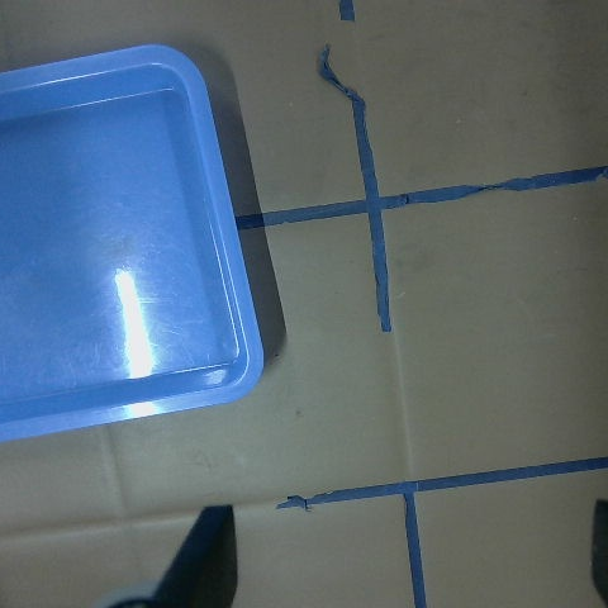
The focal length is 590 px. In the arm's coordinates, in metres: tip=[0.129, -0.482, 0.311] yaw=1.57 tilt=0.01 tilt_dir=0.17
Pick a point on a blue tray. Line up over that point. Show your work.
Blue tray: at (107, 310)
Spot straight below the gripper: (382, 327)
Gap right in the image ≈ -0.219 m
Gap up in the image ≈ 0.020 m
Image right, in the arm's axes = (cos(yaw), sin(yaw)) = (cos(1.57), sin(1.57)) = (0.001, 1.000)
Image up, in the arm's axes = (-sin(yaw), cos(yaw)) = (-1.000, 0.001)
Move = gap right · image right + gap up · image up = -0.219 · (0.001, 1.000) + 0.020 · (-1.000, 0.001) = (-0.020, -0.219) m
Goal = tip + move = (0.129, -0.482) + (-0.020, -0.219) = (0.109, -0.701) m
Distance to move = √((-0.020)² + (-0.219)²) = 0.220 m
Lined up before moving (within 0.02 m)? 0.220 ≥ 0.02, so no
